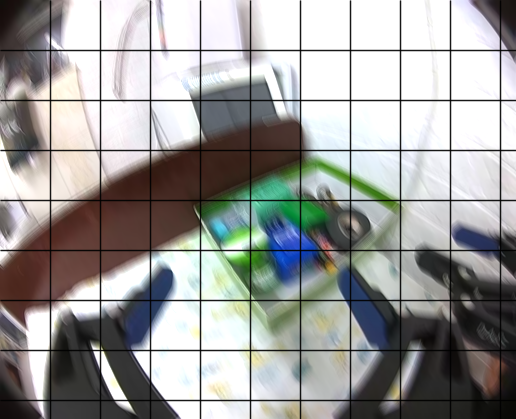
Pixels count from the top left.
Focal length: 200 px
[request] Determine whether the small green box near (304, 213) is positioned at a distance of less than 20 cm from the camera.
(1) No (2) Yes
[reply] 1
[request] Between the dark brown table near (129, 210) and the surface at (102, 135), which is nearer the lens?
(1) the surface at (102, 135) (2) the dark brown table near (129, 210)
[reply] 2
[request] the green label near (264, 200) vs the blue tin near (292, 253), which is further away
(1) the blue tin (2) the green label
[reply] 2
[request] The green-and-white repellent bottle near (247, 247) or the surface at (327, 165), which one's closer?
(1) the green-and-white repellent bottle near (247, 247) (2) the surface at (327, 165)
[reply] 1
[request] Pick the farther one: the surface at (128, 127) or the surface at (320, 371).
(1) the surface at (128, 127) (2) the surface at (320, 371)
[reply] 1
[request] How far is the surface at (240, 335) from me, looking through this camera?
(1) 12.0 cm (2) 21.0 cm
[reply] 2
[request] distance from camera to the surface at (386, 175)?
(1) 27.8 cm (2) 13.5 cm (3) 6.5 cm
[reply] 1
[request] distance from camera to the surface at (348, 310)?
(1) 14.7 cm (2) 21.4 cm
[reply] 2
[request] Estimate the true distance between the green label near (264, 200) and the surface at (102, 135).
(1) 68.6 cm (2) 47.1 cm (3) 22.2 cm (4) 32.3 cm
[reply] 1
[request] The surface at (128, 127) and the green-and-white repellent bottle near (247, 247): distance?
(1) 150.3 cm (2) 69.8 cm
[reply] 2
